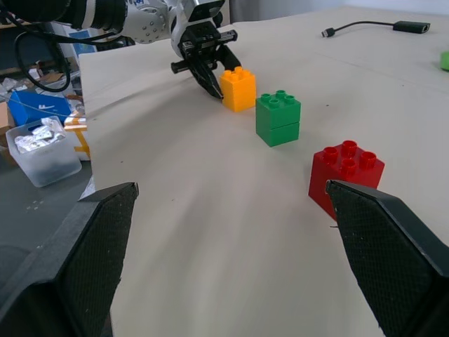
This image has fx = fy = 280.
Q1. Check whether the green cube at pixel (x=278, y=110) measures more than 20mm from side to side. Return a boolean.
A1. True

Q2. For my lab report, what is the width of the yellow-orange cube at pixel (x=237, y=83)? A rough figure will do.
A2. About 39mm.

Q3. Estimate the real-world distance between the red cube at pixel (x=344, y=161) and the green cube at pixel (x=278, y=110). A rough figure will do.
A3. Roughly 89mm in a straight line.

